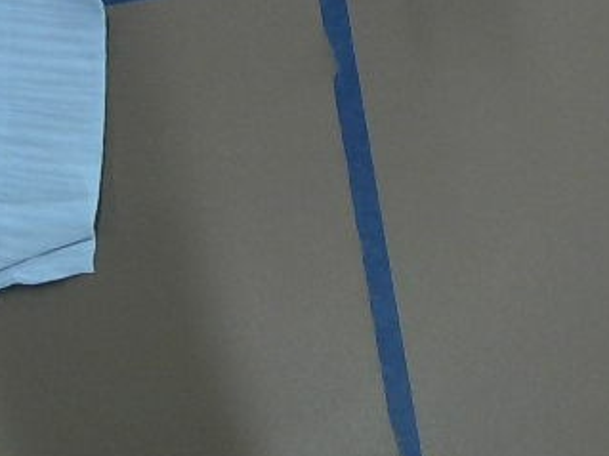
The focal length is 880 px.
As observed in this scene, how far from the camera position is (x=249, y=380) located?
13.41 inches

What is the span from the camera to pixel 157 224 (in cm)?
33.2

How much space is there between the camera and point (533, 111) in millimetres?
325

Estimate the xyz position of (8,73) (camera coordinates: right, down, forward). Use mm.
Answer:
(-109, -57, 322)

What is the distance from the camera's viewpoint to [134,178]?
0.33m

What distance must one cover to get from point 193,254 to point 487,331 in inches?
4.50

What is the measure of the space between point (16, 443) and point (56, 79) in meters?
0.14

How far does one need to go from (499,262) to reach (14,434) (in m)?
0.20

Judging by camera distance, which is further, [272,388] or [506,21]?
[272,388]

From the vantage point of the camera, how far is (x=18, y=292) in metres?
0.34

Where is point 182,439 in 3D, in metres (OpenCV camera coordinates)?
(-0.046, 0.080, 0.344)

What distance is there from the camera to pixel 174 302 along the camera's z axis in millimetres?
336

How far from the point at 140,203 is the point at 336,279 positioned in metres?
0.08

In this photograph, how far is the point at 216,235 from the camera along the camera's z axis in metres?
0.33

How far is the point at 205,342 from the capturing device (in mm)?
339

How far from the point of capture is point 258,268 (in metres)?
0.33

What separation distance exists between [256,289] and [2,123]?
0.370 ft

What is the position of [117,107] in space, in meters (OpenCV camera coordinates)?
(-0.070, -0.045, 0.326)

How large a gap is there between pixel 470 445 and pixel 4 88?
0.722 feet
